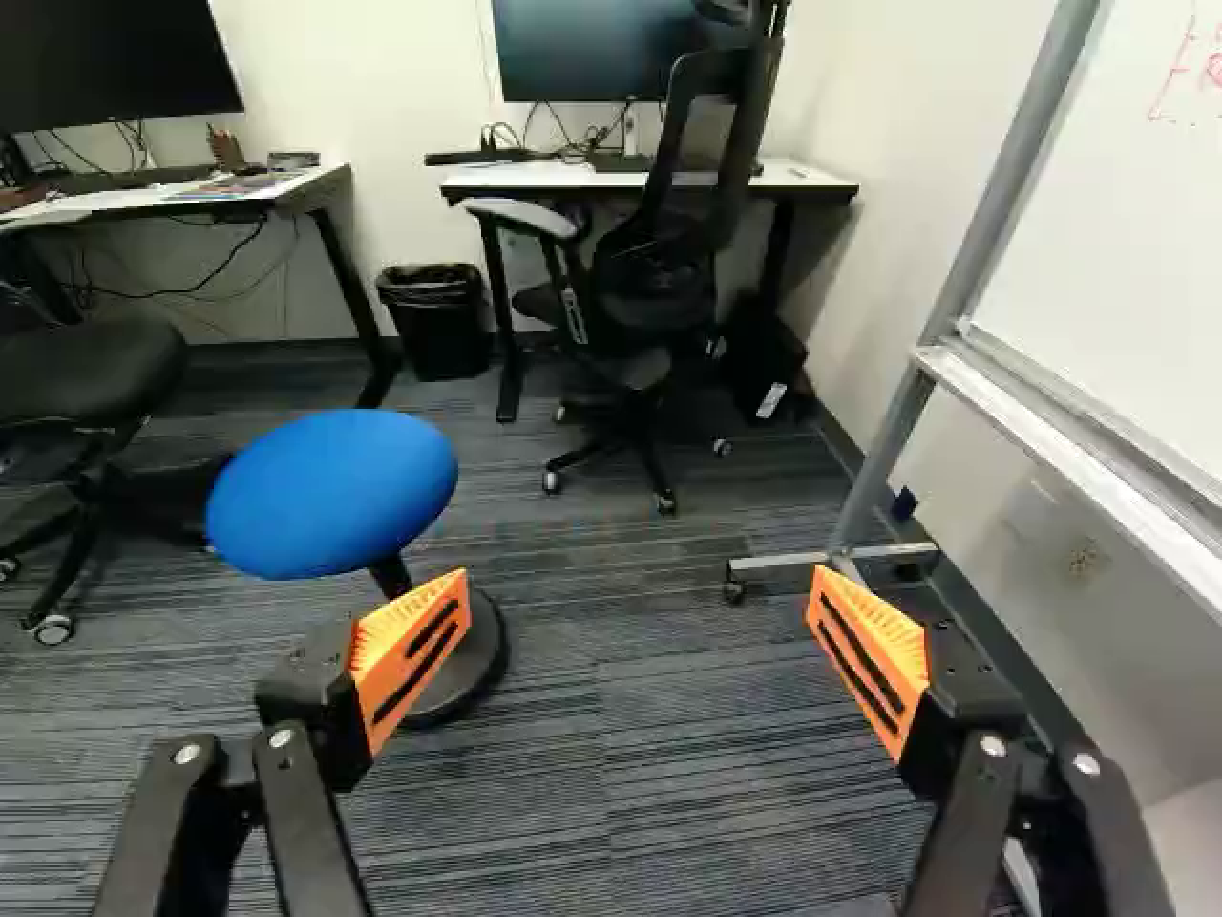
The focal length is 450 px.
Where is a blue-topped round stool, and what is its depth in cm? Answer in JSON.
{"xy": [329, 495], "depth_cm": 59.0}
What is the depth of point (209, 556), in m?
1.24
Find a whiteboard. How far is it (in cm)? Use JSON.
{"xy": [1104, 285], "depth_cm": 50.9}
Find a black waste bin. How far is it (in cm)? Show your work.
Position in the image: (434, 300)
Opposite edges: (428, 266), (440, 378)
Size in the image = √((440 − 428)² + (378 − 266)²) = 113 px
True size ≈ 44.5 cm
Depth = focal length × true size ÷ size in the image = 450 × 44.5 ÷ 113 = 177.2 cm
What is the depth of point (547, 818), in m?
0.81
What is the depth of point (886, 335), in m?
1.32
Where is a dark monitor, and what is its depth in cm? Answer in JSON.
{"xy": [562, 48], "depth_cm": 132.2}
